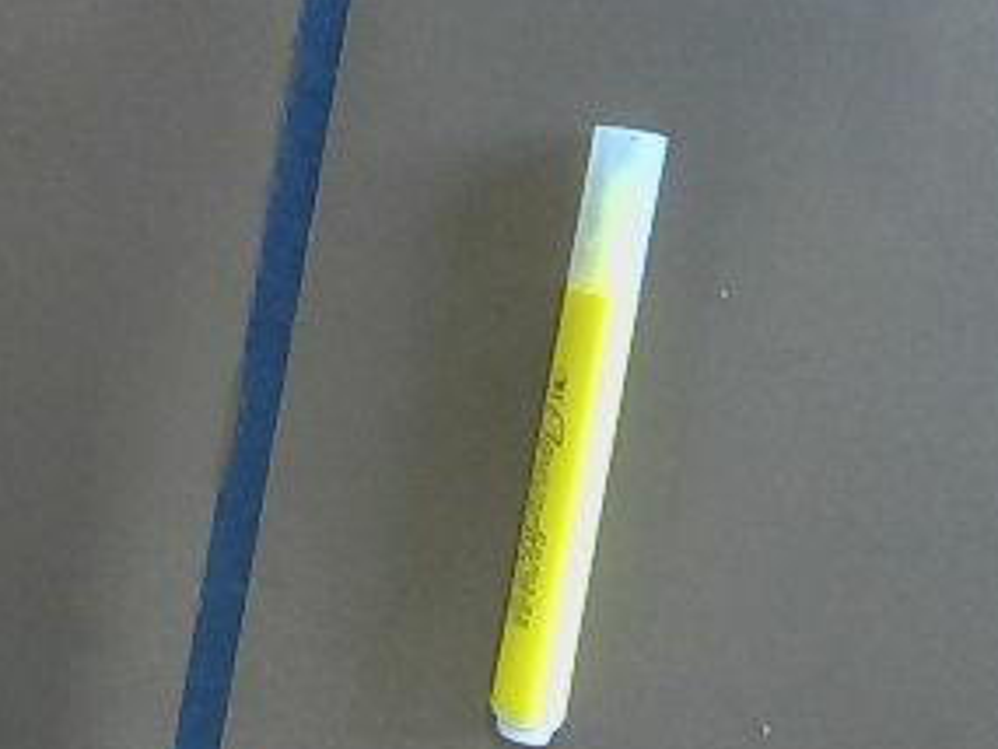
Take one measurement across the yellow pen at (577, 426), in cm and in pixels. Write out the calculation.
Real size ≈ 13.3 cm
Edge pixels: (521, 744), (631, 130)
Apparent size = √((631 − 521)² + (744 − 130)²) = 624 px
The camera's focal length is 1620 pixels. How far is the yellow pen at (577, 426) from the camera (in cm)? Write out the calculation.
Distance = focal length × real size / apparent size = 1620 × 13.3 / 624 = 34.5 cm
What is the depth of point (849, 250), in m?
0.35
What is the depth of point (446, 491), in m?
0.36
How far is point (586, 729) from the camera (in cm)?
35.4
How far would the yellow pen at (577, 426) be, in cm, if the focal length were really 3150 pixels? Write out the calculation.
Distance = focal length × real size / apparent size = 3150 × 13.3 / 624 = 67.1 cm
